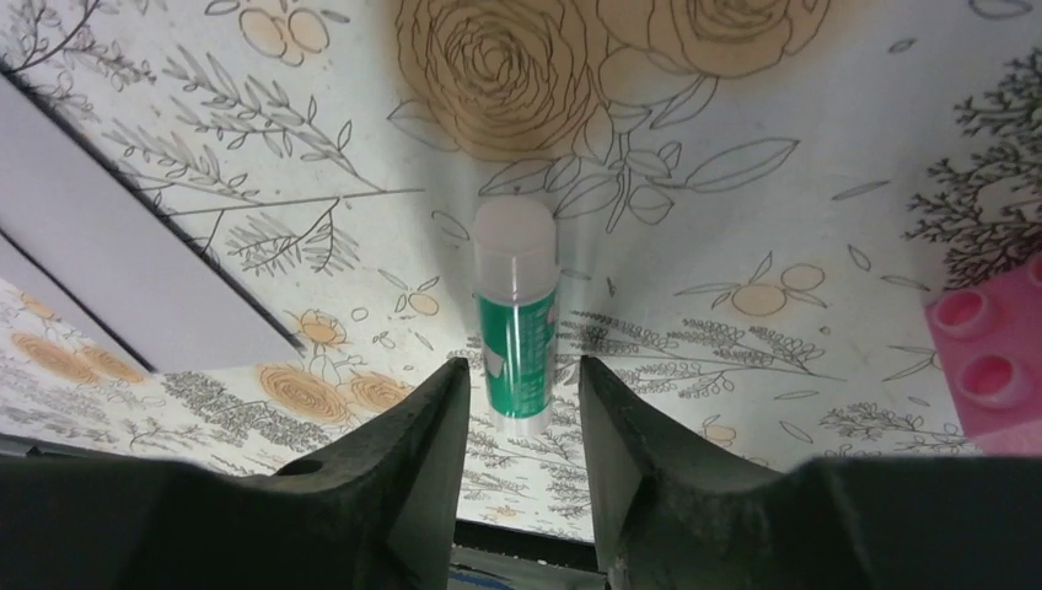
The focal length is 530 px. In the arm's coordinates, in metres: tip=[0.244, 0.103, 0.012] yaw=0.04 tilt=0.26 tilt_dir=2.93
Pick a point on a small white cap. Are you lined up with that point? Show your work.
Small white cap: pixel (515, 230)
Spot straight below the gripper: (523, 366)
Error right in the picture ~ -0.001 m
Error up in the picture ~ 0.047 m
Picture right, in the arm's axes = (cos(yaw), sin(yaw)) = (cos(0.04), sin(0.04)) = (0.999, 0.040)
Picture up, in the arm's axes = (-sin(yaw), cos(yaw)) = (-0.040, 0.999)
Move = error right * picture right + error up * picture up = -0.001 * (0.999, 0.040) + 0.047 * (-0.040, 0.999) = (-0.003, 0.047) m
Goal = tip + move = (0.244, 0.103) + (-0.003, 0.047) = (0.241, 0.150) m
Distance to move = sqrt((-0.003)**2 + 0.047**2) = 0.047 m
Lined up (within 0.02 m)? 0.047 >= 0.02, so no
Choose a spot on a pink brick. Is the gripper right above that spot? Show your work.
Pink brick: pixel (986, 318)
Spot straight below the gripper: (523, 366)
Error right in the picture ~ 0.090 m
Error up in the picture ~ 0.047 m
Picture right, in the arm's axes = (cos(yaw), sin(yaw)) = (cos(0.04), sin(0.04)) = (0.999, 0.040)
Picture up, in the arm's axes = (-sin(yaw), cos(yaw)) = (-0.040, 0.999)
Move = error right * picture right + error up * picture up = 0.090 * (0.999, 0.040) + 0.047 * (-0.040, 0.999) = (0.088, 0.051) m
Goal = tip + move = (0.244, 0.103) + (0.088, 0.051) = (0.332, 0.154) m
Distance to move = sqrt(0.088**2 + 0.051**2) = 0.102 m
Lined up (within 0.02 m)? 0.102 >= 0.02, so no
